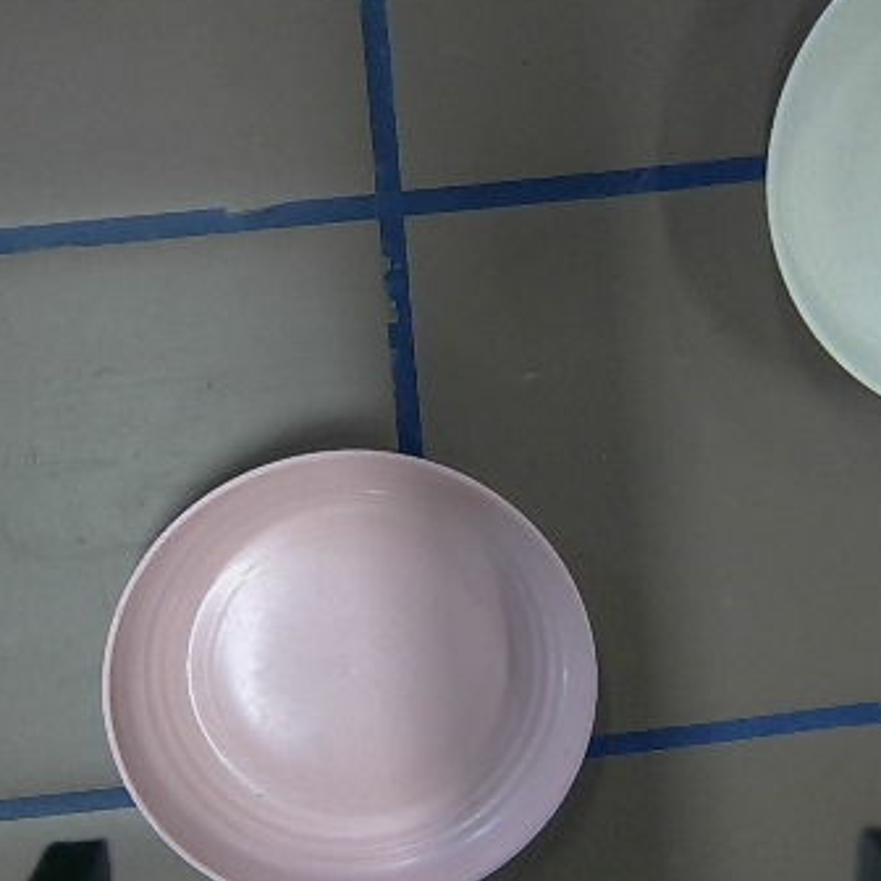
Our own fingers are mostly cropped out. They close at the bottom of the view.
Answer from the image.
Operator: Distance between end-effector fingertips and the pink plate near <350, 683> (cm)?
Robot: About 36.6 cm.
